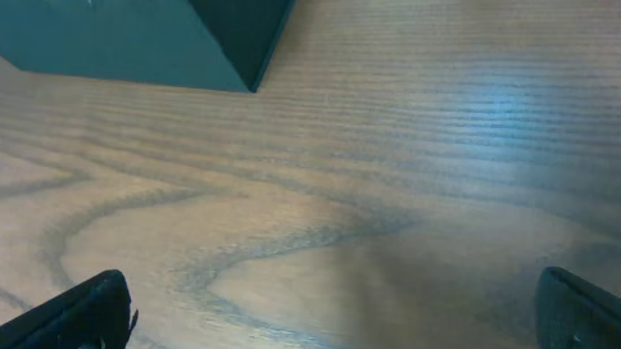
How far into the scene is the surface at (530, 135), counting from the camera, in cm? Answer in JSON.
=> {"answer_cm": 19.1}
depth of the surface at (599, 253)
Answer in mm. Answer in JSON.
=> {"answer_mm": 162}
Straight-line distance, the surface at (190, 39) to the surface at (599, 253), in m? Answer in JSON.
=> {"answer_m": 0.205}
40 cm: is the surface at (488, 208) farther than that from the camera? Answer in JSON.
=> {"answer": false}
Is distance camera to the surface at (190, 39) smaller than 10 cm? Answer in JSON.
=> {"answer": false}
